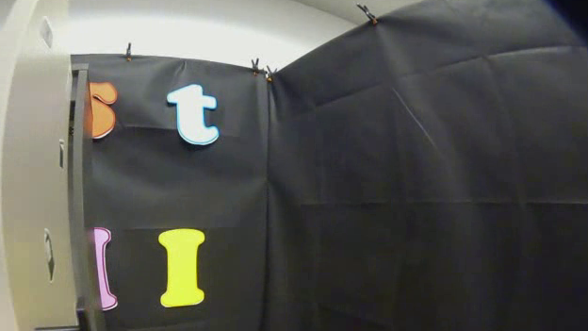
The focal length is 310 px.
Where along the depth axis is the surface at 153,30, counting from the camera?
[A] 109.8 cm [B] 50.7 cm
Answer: A
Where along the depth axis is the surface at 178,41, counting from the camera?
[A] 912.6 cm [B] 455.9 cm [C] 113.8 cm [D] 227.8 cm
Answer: C
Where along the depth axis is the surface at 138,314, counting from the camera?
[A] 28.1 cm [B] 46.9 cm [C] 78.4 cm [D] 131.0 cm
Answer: C
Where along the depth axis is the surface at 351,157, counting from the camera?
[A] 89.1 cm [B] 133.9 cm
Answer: A
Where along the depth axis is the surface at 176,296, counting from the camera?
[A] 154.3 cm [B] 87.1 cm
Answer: B
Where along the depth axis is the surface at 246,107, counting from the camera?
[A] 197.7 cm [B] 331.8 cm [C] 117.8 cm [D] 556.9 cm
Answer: C
